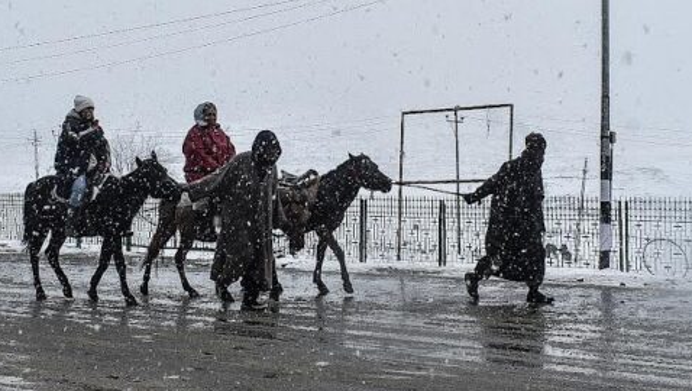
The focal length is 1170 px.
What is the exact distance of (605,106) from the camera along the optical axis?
23271 millimetres

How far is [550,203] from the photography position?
35367mm

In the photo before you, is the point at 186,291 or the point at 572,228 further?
the point at 572,228

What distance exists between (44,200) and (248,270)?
2.90m

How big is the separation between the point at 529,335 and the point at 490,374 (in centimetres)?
263

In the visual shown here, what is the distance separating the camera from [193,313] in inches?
490

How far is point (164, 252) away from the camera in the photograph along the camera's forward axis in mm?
27295

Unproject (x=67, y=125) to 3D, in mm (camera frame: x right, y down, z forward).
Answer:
(-3416, -862, 14134)

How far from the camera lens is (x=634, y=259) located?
84.7 feet

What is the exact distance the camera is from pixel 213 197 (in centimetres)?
1452

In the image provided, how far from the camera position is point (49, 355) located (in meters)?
8.87

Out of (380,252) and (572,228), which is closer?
(380,252)

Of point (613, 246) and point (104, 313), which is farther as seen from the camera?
point (613, 246)

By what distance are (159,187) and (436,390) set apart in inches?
290

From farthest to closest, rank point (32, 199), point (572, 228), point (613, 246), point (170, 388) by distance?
point (572, 228)
point (613, 246)
point (32, 199)
point (170, 388)

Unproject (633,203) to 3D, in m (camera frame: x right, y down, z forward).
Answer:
(6.55, 0.18, 27.00)

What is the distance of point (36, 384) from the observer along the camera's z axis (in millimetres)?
7420

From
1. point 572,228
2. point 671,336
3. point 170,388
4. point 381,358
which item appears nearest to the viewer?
point 170,388

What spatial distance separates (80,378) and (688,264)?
17389mm

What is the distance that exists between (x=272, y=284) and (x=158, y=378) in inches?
244

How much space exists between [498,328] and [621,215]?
1439 centimetres

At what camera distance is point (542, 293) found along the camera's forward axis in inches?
597

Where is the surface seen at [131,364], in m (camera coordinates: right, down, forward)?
(-1.57, 1.23, 8.44)
